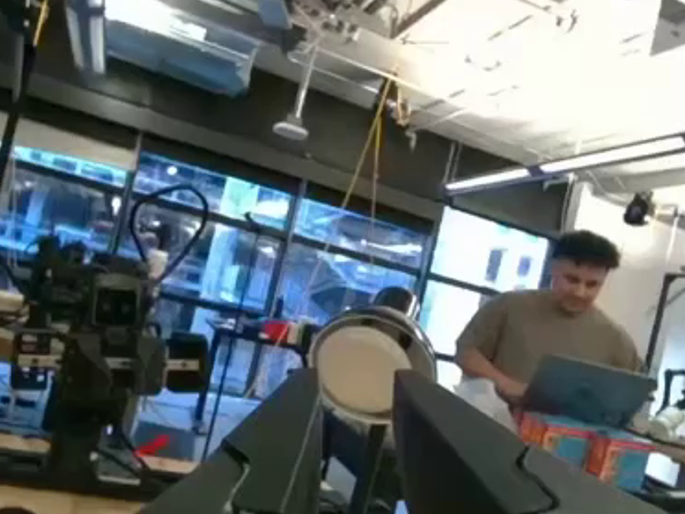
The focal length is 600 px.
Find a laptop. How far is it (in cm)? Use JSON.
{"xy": [593, 393], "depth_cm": 165.0}
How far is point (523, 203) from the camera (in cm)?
526.1
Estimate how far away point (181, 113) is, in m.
4.63
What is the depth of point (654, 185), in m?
4.69
